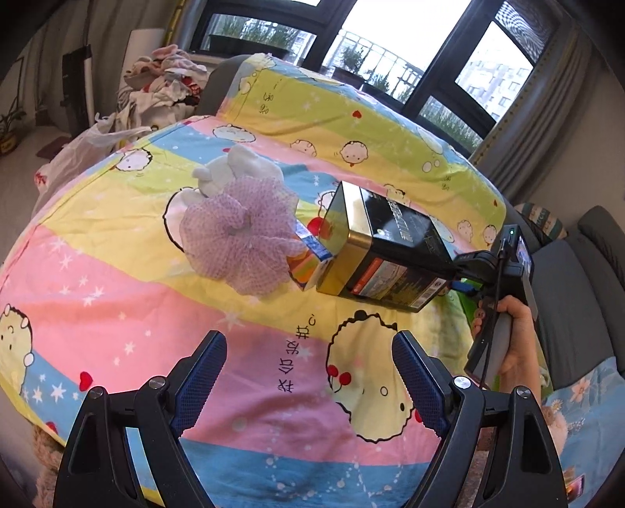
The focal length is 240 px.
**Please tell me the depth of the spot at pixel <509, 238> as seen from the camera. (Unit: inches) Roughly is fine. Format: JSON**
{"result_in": 8}

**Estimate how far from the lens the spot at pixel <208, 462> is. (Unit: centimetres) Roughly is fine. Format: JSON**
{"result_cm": 11}

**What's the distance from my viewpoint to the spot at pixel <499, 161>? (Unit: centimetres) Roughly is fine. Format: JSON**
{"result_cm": 86}

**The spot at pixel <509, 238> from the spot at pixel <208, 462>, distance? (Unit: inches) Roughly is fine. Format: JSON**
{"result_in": 14}

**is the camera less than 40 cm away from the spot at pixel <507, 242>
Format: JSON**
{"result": true}

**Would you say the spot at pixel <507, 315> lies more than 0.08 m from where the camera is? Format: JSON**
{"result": true}

